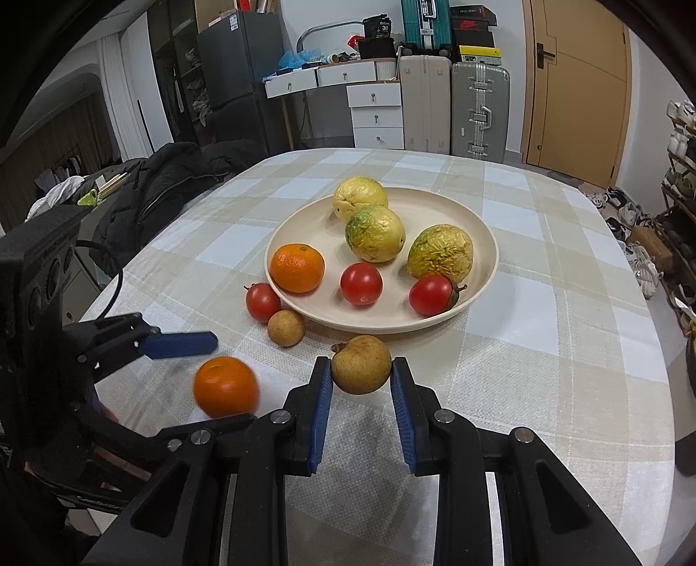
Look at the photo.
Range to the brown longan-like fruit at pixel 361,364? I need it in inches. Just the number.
4.3

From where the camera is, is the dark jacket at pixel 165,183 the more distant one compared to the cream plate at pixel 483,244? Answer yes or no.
yes

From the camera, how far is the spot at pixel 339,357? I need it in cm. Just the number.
11.4

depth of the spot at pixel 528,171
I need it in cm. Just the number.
38.7

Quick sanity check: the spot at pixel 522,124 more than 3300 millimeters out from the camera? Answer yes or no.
no

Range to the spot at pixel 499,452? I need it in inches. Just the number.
2.5

